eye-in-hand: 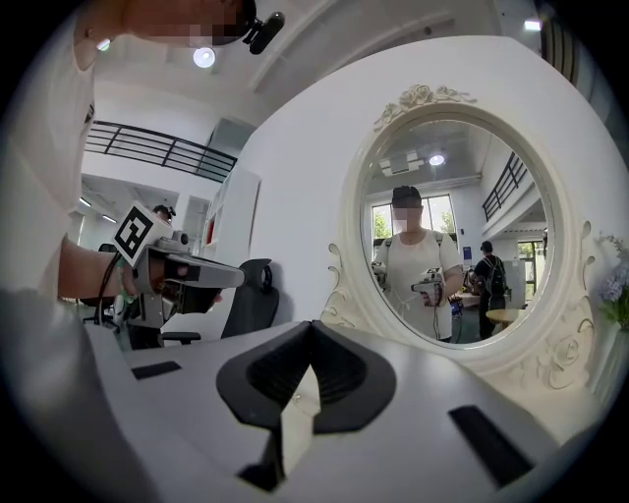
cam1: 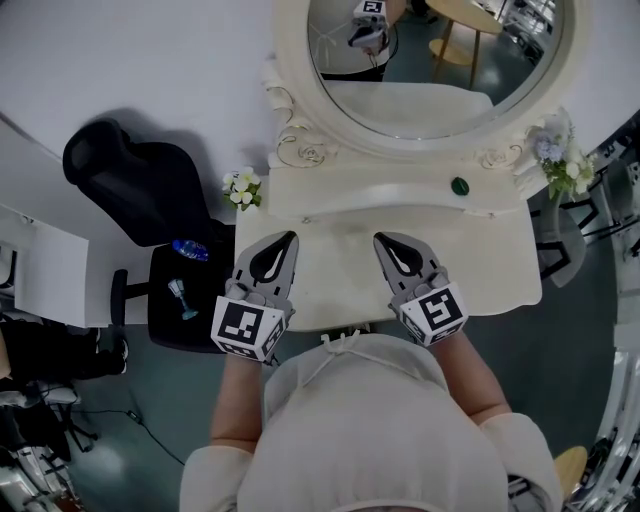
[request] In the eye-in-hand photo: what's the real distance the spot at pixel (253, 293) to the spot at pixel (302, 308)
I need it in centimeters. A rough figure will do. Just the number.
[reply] 31
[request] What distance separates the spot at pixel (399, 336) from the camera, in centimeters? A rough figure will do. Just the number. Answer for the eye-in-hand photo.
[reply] 25
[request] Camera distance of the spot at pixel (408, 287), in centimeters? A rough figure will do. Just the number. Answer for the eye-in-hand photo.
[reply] 29
